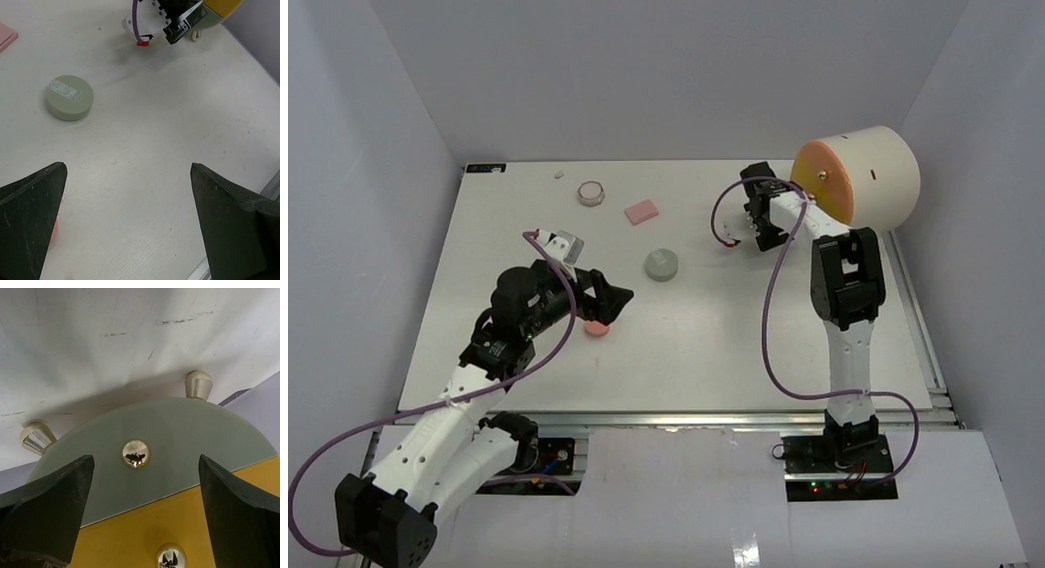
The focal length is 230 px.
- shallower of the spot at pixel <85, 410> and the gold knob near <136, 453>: the gold knob near <136, 453>
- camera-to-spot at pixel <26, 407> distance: 17.6 centimetres
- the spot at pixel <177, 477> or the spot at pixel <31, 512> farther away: the spot at pixel <177, 477>
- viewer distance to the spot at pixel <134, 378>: 18.5 centimetres
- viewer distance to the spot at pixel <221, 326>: 15.0 centimetres
